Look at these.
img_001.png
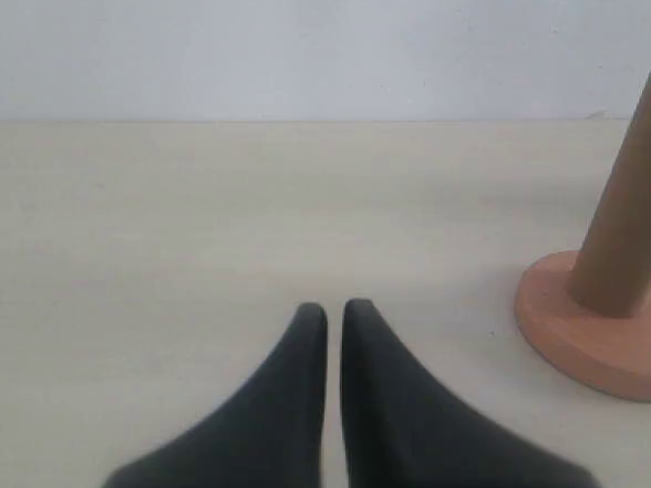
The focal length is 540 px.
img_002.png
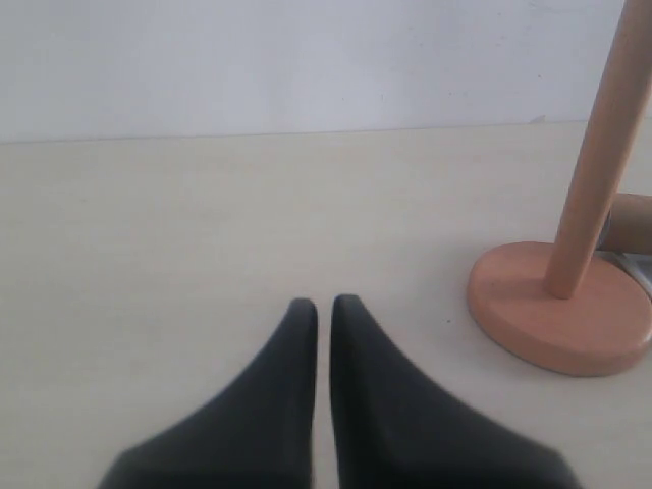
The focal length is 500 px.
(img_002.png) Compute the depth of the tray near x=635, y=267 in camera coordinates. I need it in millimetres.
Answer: 406
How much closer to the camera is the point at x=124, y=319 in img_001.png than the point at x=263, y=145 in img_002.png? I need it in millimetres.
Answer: 259
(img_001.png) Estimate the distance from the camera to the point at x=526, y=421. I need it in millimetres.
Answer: 308
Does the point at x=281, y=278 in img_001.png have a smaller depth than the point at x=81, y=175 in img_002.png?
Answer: Yes
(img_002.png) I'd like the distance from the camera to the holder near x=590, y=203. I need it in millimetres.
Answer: 316
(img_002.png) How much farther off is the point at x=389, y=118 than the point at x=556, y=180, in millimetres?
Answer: 116
